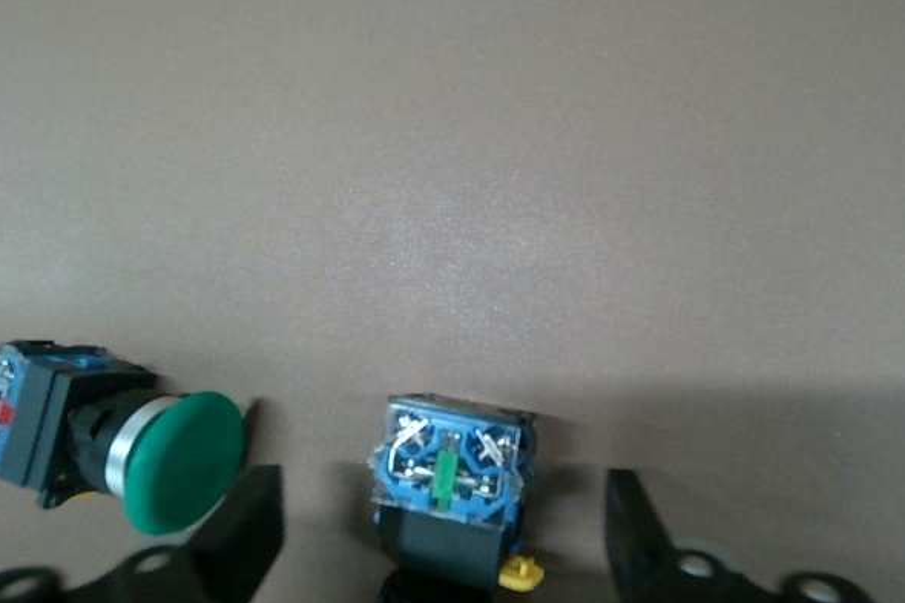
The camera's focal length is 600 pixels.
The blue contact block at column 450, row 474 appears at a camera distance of 14 cm.
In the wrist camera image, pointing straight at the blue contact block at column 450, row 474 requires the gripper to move up.
